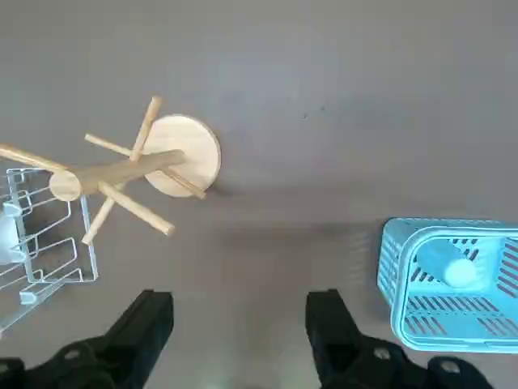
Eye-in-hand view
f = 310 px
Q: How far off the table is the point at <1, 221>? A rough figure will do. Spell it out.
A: five inches
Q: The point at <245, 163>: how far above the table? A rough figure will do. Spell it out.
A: zero inches
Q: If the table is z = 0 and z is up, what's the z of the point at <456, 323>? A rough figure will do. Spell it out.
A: four inches
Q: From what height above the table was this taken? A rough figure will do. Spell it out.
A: twenty-three inches
